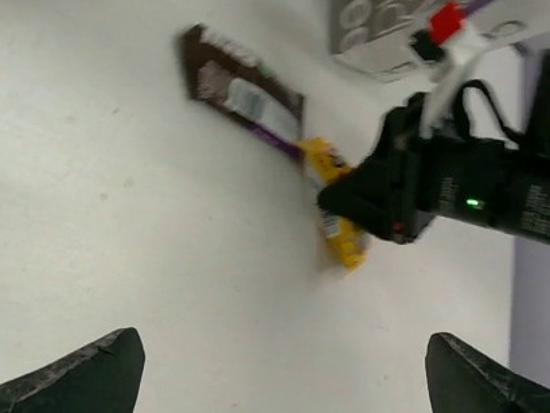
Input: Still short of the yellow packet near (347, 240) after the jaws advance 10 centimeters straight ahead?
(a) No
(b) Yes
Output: b
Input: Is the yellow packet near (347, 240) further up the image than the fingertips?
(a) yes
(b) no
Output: a
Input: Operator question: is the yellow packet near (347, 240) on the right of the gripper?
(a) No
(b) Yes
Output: b
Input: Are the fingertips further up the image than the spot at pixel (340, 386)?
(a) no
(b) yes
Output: b
